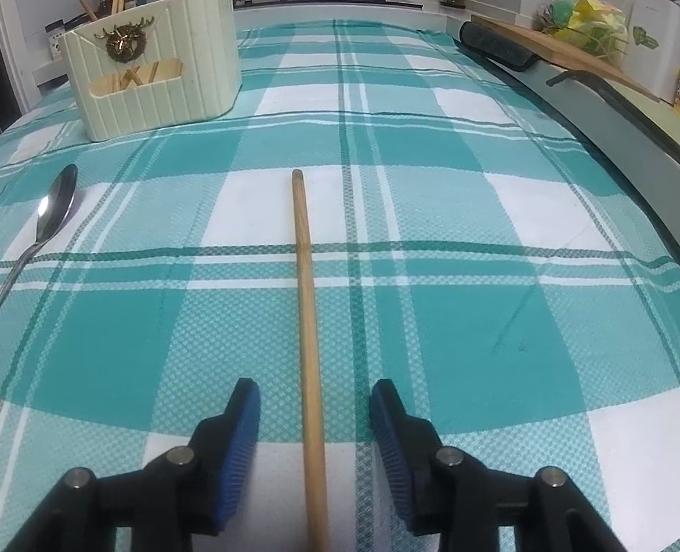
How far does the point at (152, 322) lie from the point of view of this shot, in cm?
14.3
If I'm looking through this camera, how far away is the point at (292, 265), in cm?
16.8
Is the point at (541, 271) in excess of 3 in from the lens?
Yes
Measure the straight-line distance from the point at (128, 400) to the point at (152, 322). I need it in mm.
39
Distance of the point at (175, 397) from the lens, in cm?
12.0
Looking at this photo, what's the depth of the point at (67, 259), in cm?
16.8
